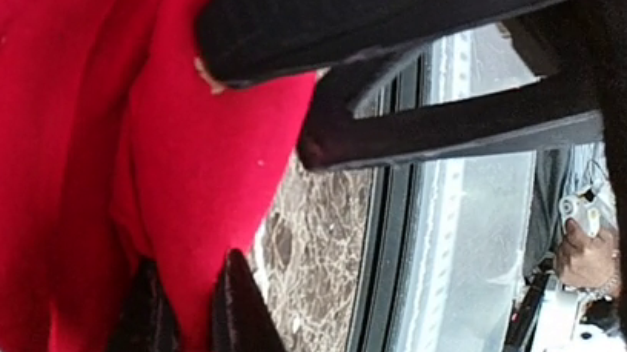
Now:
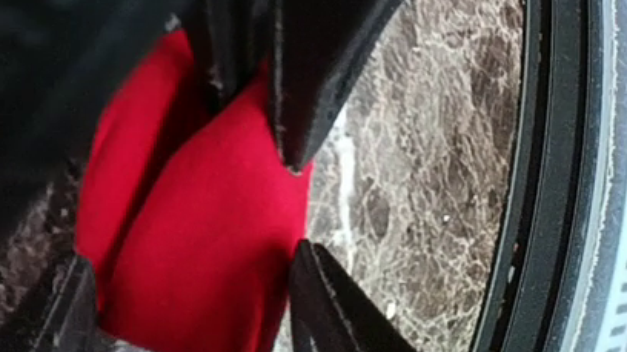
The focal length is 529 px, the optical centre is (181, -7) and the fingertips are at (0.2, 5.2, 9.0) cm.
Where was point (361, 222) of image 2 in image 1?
[272, 257]
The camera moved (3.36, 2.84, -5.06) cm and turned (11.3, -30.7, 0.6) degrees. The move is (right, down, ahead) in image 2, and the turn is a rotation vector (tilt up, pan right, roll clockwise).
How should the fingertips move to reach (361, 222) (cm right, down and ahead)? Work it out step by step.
Same point in image 1: (272, 257)
Lens distortion: large, but it mostly cancels out here
Without the rotation = (272, 257) rotated by (-11.3, 30.7, -0.6) degrees = (690, 525)
Shift in x = 690 - 361 = 329 px
Pixels from centre = 690 - 181 = 509 px
Depth = (focal length · move right - pixels from centre · move ahead) / shift = (529 · 3.36 - 509 · (-5.06)) / 329 = (1777.44 - (-2575.54)) / 329 = 4352.98 / 329 = 13.2 cm
Right of the camera ≈ 5.1 cm
Down from the camera ≈ 6.4 cm
Offset = (right, down, depth) - fingertips = (5.1, 6.4, 13.2) - (0.2, 5.2, 9.0) = (4.9, 1.2, 4.2) cm
Is that point where the fingertips would close? no
